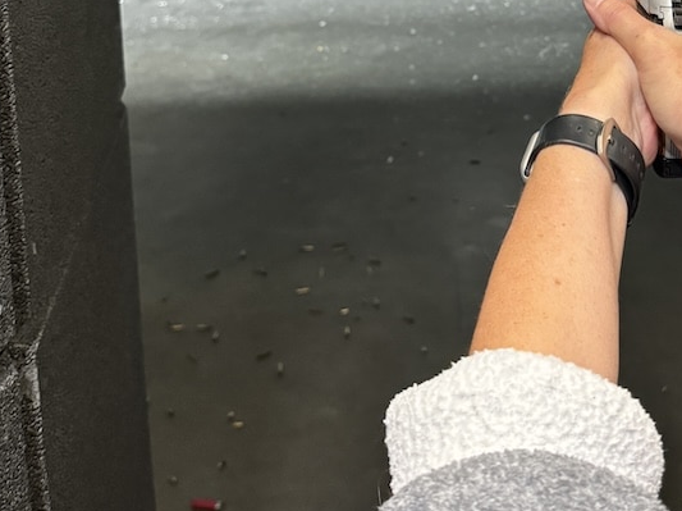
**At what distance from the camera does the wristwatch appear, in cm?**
105.0 cm

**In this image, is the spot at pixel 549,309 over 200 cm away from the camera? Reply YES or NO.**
NO

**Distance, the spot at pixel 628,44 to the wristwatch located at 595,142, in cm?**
19.3 cm

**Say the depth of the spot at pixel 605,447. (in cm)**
75.1 cm

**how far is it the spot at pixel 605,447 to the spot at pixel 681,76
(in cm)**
45.2 cm

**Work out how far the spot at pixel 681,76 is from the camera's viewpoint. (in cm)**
116.0 cm

